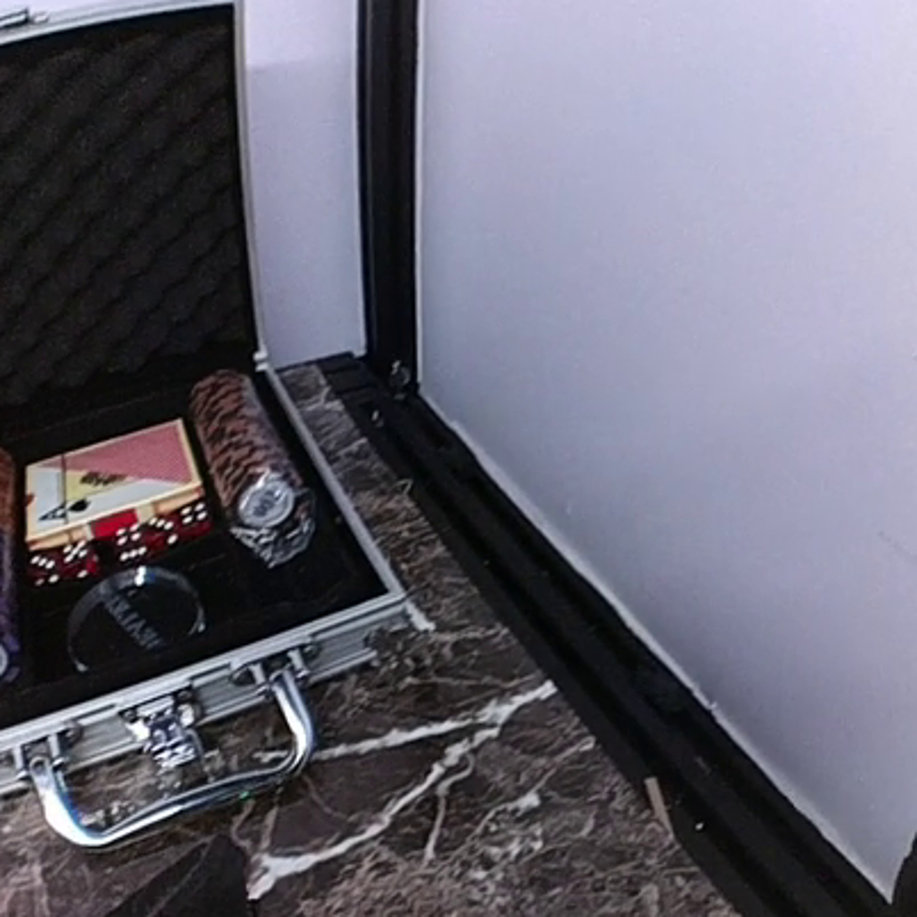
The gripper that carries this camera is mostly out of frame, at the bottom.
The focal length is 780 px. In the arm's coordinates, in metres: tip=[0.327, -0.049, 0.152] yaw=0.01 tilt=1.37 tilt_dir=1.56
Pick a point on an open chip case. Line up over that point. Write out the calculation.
Open chip case: at (112, 566)
Going straight down, the gripper lands: below the picture
Gap right in the picture ≈ -0.195 m
Gap up in the picture ≈ 0.181 m
Picture right, in the arm's axes = (cos(yaw), sin(yaw)) = (cos(0.01), sin(0.01)) = (1.000, 0.010)
Picture up, in the arm's axes = (-sin(yaw), cos(yaw)) = (-0.010, 1.000)
Move = gap right × picture right + gap up × picture up = -0.195 × (1.000, 0.010) + 0.181 × (-0.010, 1.000) = (-0.197, 0.179) m
New position = tip + move = (0.327, -0.049) + (-0.197, 0.179) = (0.130, 0.130) m
Length of the move = √((-0.197)² + 0.179²) = 0.266 m
Lined up before moving (within 0.02 m)? 0.266 ≥ 0.02, so no
